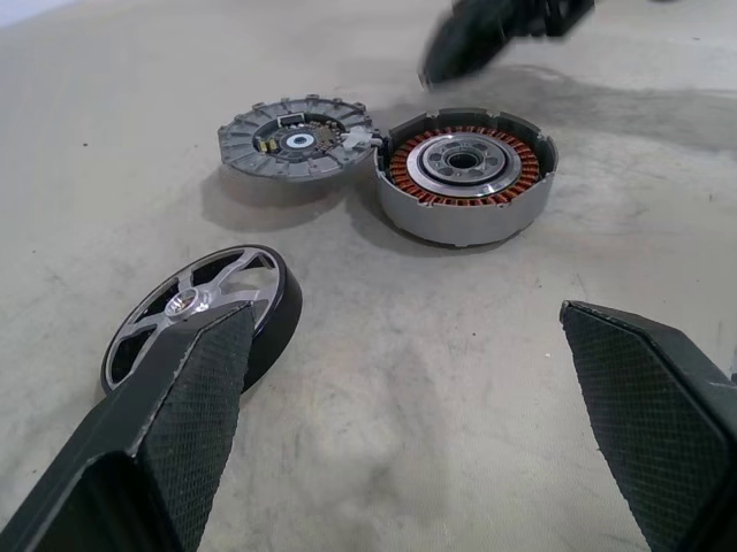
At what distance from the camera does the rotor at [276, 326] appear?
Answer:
around 170 mm
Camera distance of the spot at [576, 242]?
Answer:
around 221 mm
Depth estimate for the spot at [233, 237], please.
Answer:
around 253 mm
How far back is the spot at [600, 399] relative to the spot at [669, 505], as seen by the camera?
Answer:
around 20 mm
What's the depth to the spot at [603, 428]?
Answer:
around 85 mm
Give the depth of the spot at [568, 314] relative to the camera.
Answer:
around 99 mm
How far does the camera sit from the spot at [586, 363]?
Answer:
around 93 mm
